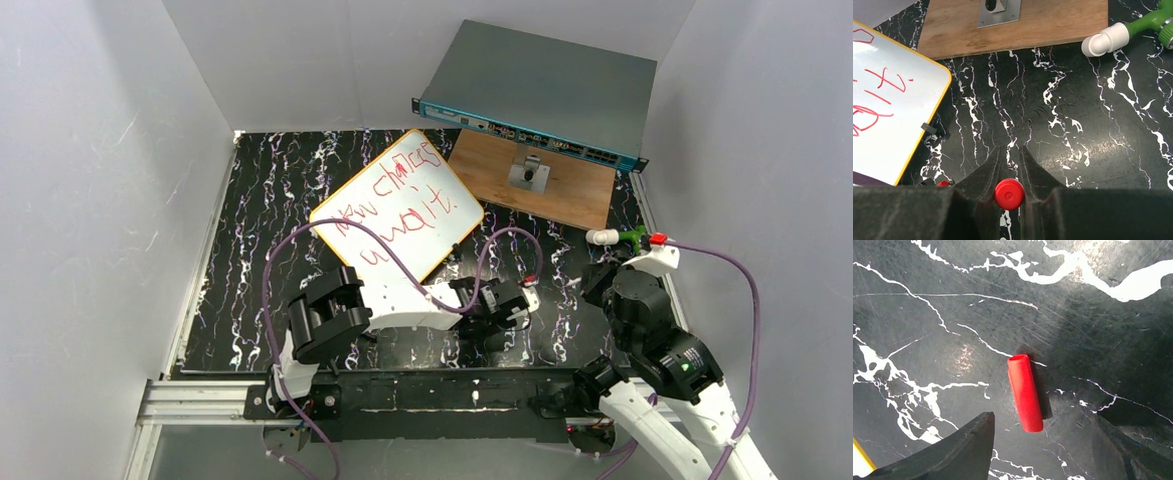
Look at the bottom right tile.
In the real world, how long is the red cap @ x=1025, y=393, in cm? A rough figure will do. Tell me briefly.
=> About 4 cm.
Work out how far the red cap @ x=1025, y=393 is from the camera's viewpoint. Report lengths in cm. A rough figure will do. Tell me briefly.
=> Around 15 cm.
